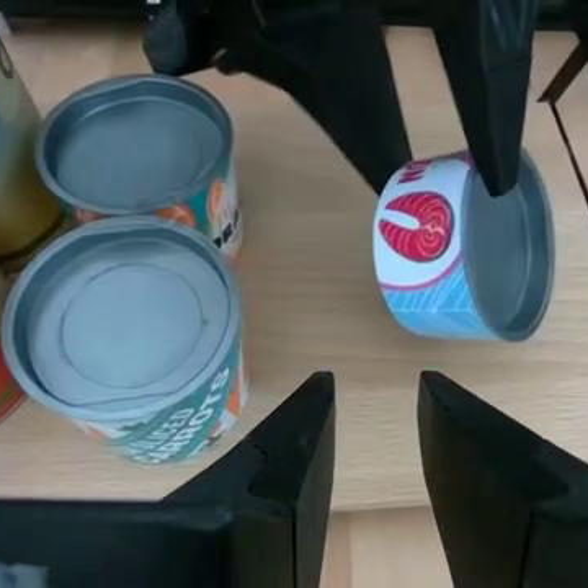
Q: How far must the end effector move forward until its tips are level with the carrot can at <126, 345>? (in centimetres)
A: 4.0 cm
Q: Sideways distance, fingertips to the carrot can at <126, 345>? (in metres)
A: Left by 0.067 m
